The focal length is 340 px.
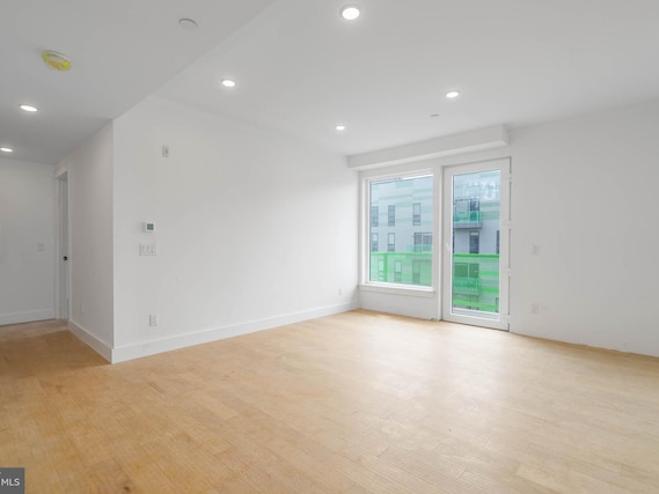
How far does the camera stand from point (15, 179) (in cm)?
505

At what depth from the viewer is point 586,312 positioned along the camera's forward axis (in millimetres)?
4367

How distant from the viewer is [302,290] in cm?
541

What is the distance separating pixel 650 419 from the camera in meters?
2.53

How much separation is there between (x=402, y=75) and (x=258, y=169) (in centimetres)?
231

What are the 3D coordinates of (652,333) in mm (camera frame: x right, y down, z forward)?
(3599, 970, 3973)

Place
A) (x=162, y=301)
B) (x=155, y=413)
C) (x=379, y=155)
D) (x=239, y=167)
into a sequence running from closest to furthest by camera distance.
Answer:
(x=155, y=413) → (x=162, y=301) → (x=239, y=167) → (x=379, y=155)

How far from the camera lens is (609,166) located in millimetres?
4213

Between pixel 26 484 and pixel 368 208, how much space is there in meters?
5.77

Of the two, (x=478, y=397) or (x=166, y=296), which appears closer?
(x=478, y=397)

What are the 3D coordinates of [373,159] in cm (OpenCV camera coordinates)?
(75, -153, 596)

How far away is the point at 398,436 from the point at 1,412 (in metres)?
2.85

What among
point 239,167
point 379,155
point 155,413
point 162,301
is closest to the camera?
point 155,413

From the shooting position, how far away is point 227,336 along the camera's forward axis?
4.34 meters

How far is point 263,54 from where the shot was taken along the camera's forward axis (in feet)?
9.14

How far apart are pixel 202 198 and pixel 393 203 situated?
3.47m

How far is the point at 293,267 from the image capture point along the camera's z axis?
207 inches

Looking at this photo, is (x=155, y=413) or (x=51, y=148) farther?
(x=51, y=148)

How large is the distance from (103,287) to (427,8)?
3.95 m

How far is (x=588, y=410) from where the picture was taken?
2659 millimetres

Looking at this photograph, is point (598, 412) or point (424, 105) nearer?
point (598, 412)

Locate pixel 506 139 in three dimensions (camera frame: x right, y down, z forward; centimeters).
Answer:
(241, -147, 476)

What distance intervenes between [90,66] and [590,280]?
5.58 meters
